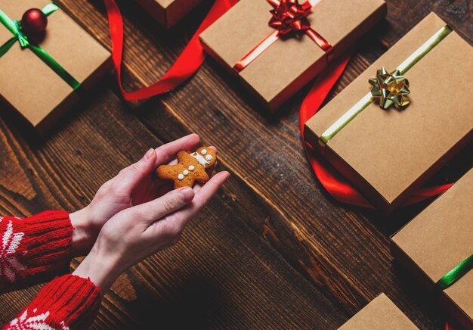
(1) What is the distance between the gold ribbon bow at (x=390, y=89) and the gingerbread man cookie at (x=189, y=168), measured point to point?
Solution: Approximately 27.8cm
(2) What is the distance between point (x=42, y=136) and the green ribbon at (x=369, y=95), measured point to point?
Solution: Approximately 45.0cm
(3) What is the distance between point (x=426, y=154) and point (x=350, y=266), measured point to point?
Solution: Approximately 17.8cm
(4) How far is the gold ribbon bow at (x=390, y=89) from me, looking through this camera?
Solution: Approximately 117.6cm
